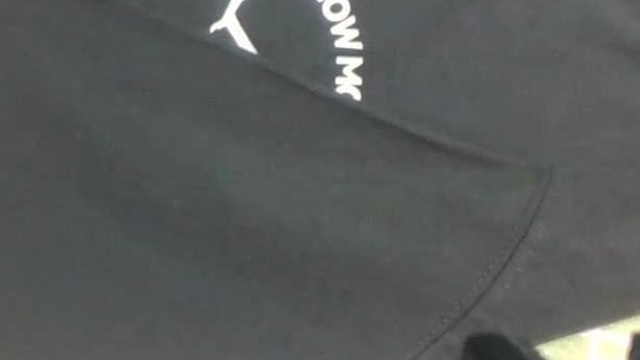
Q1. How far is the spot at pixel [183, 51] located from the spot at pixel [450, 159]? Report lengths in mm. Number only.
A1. 97

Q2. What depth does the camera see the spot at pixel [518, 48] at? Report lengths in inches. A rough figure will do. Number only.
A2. 13

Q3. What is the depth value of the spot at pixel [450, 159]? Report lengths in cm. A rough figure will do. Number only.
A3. 32

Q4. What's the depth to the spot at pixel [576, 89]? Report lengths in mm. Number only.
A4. 330

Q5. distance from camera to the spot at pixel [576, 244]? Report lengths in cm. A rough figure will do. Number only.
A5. 32

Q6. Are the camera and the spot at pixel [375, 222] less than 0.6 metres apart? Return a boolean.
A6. True

